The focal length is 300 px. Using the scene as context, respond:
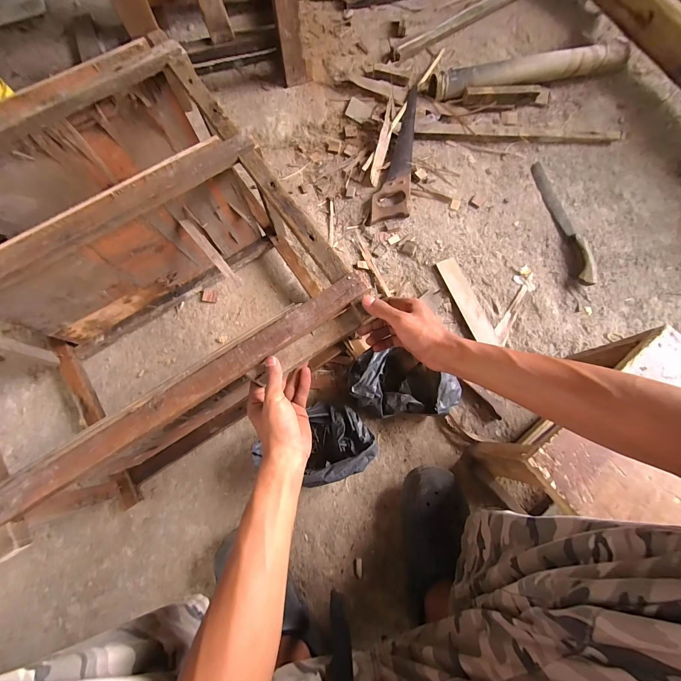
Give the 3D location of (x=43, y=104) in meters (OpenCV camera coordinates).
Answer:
(-0.491, -0.389, 0.498)

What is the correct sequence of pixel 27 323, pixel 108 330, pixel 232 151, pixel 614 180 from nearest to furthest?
1. pixel 232 151
2. pixel 27 323
3. pixel 108 330
4. pixel 614 180

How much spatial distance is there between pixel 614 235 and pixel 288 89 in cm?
92.3

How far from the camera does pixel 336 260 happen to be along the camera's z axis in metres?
0.422

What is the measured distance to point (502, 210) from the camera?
76.5 centimetres

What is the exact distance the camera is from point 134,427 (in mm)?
361

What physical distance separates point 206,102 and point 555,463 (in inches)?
30.43

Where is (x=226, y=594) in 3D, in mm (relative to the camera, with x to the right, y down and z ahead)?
(-105, 233, 277)

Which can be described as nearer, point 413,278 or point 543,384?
point 543,384

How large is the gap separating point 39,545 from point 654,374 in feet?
3.516

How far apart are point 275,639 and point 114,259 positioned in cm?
59.8

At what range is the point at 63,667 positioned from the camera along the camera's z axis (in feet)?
0.874

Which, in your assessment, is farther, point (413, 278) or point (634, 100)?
point (634, 100)

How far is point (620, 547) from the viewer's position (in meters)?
0.263

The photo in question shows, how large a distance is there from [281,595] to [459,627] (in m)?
0.203

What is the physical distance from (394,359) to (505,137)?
69.7 centimetres

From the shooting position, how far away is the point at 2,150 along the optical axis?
1.714ft

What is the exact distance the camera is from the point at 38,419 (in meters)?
0.619

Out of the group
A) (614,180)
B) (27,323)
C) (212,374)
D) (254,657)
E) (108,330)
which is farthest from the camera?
(614,180)

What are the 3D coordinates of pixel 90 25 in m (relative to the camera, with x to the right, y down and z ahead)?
(-0.728, -0.919, 0.879)

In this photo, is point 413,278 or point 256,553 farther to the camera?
point 413,278

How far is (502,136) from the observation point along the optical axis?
31.34 inches

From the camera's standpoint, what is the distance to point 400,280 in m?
0.721
